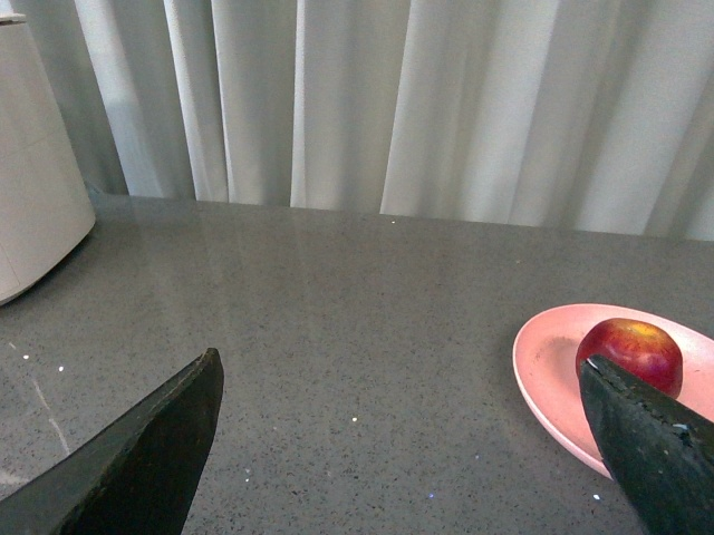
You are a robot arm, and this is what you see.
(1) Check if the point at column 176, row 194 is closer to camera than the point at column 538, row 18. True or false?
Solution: false
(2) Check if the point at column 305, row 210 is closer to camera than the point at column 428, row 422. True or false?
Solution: false
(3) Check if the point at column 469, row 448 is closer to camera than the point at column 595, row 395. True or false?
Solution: false
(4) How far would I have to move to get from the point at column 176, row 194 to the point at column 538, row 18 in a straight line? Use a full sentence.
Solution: The direct distance between the point at column 176, row 194 and the point at column 538, row 18 works out to 0.639 m.
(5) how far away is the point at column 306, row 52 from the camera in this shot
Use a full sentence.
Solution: Relative to the camera, the point at column 306, row 52 sits at a depth of 0.593 m.
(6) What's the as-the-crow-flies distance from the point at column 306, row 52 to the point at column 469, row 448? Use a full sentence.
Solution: The segment joining the point at column 306, row 52 and the point at column 469, row 448 has a length of 0.521 m.
